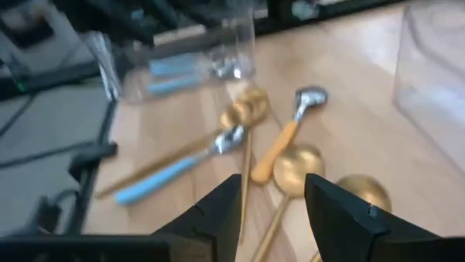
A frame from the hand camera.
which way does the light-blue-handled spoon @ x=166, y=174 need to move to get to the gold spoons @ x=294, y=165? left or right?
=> right
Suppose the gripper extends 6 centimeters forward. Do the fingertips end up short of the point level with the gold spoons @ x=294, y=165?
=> yes
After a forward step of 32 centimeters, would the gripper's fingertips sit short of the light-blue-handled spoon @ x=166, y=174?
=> no
